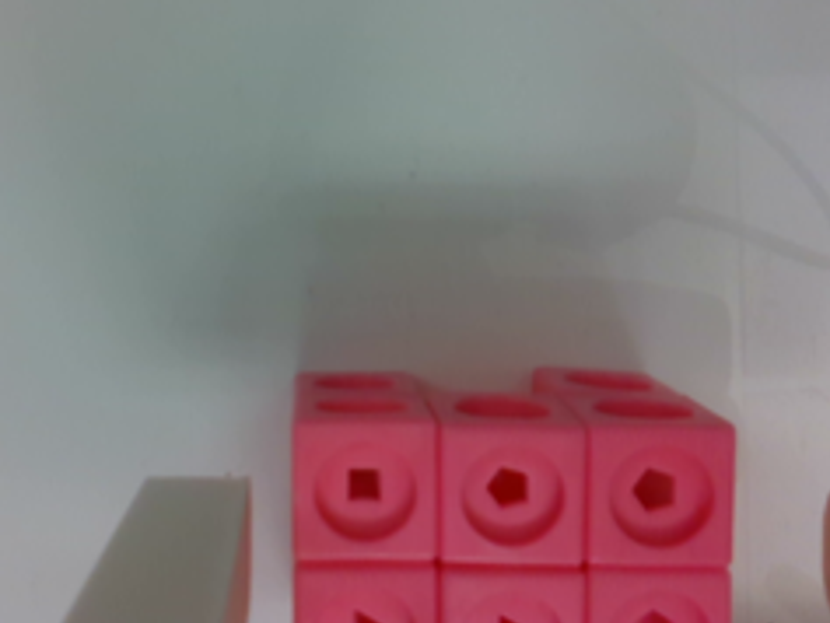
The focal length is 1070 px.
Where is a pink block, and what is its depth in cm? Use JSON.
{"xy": [509, 449], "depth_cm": 14.6}
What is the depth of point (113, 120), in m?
0.18
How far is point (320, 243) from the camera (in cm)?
18.1
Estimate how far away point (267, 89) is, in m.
0.18
